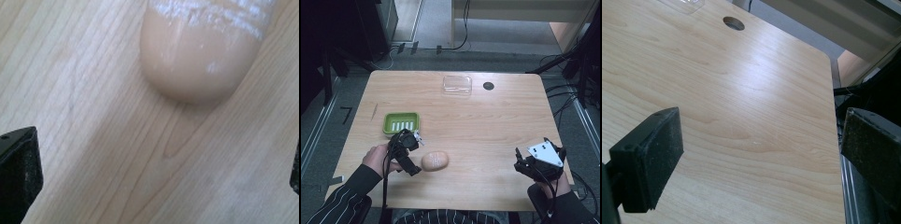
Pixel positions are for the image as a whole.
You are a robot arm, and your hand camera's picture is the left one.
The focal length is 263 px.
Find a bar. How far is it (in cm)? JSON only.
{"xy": [208, 42], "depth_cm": 11.3}
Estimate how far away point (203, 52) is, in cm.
11.4
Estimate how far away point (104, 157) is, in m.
0.15
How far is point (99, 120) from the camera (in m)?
0.14
